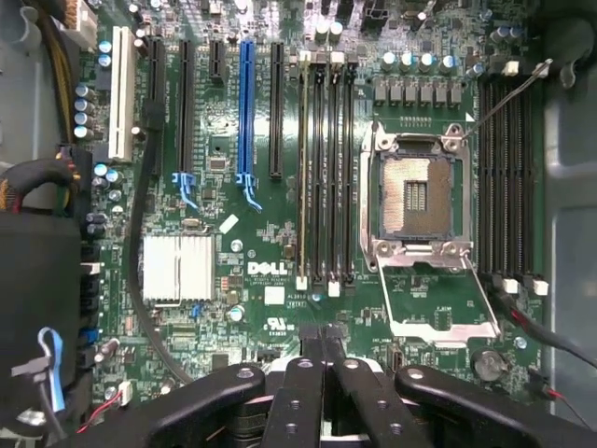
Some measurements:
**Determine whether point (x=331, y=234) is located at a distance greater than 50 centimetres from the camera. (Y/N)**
N

